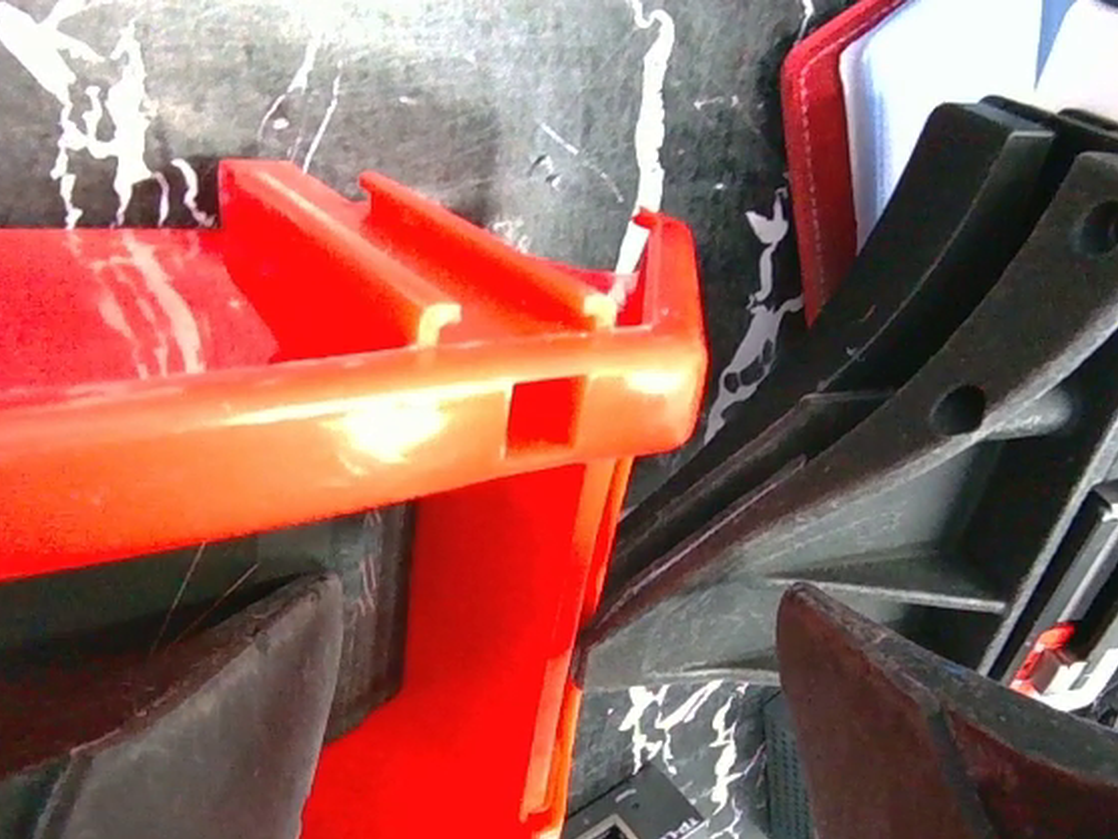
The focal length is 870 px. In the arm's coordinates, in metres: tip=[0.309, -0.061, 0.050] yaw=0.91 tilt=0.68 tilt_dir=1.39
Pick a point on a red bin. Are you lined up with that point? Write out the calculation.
Red bin: at (135, 430)
Going straight down, the gripper lands at: (455, 501)
Gap right in the image ≈ -0.058 m
Gap up in the image ≈ 0.065 m
Image right, in the arm's axes = (cos(yaw), sin(yaw)) = (cos(0.91), sin(0.91)) = (0.614, 0.790)
Image up, in the arm's axes = (-sin(yaw), cos(yaw)) = (-0.790, 0.614)
Move = gap right × image right + gap up × image up = -0.058 × (0.614, 0.790) + 0.065 × (-0.790, 0.614) = (-0.087, -0.006) m
Goal = tip + move = (0.309, -0.061) + (-0.087, -0.006) = (0.222, -0.067) m
Distance to move = √((-0.087)² + (-0.006)²) = 0.087 m
Lined up (within 0.02 m)? 0.087 ≥ 0.02, so no
